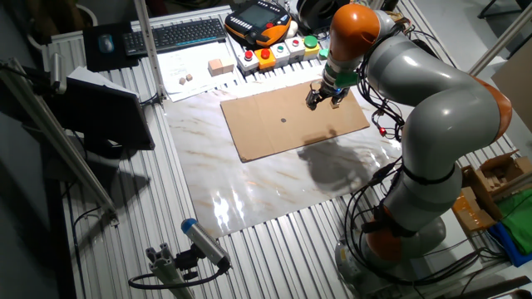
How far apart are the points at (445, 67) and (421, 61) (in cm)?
5.0
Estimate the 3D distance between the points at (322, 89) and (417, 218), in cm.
52.2
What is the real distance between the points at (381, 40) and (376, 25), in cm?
5.4
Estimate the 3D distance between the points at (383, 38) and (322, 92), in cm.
28.1
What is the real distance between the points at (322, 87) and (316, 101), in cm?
6.5
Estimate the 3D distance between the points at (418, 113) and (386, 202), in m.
0.298
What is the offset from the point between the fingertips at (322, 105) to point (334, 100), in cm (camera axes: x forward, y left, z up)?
0.3, -4.2, 1.5
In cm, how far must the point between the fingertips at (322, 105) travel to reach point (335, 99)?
4.8
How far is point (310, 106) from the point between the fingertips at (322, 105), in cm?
5.9
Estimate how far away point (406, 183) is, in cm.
86.7
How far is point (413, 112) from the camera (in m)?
0.745
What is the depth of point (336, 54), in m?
1.045
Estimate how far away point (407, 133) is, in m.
0.750
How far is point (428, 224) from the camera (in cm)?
89.6
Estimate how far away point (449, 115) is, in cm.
69.8
